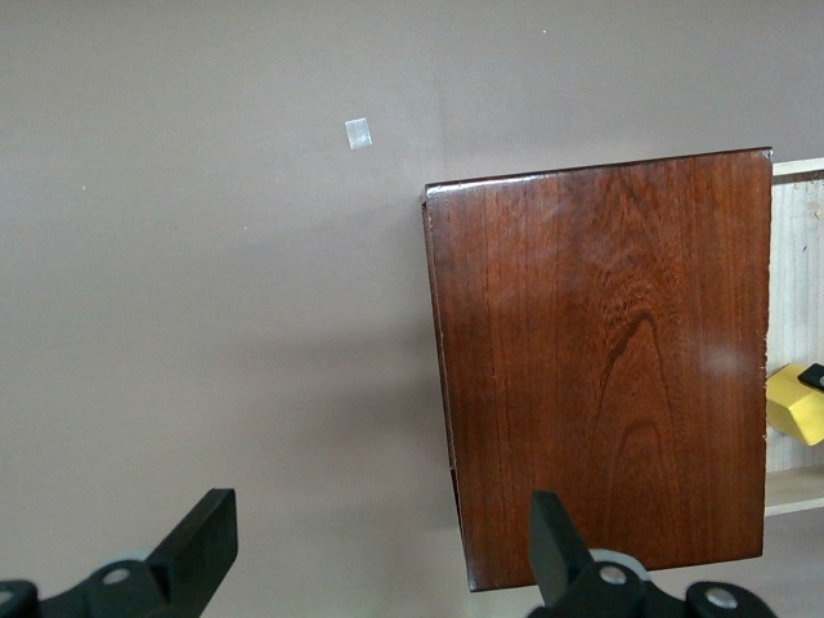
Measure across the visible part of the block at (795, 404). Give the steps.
Real span ≈ 7.1 cm
Opposite edges: (795, 365), (795, 438)
Apparent span = 438 - 365 = 73 px
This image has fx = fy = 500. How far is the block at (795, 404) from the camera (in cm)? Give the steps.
Depth = focal length · real span / apparent span = 500 · 7.1 / 73 = 48.6 cm
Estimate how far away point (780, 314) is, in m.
0.485
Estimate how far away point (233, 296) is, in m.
0.585
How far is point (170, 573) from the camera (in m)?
0.114
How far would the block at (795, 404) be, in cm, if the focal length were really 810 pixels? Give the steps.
Depth = focal length · real span / apparent span = 810 · 7.1 / 73 = 78.8 cm
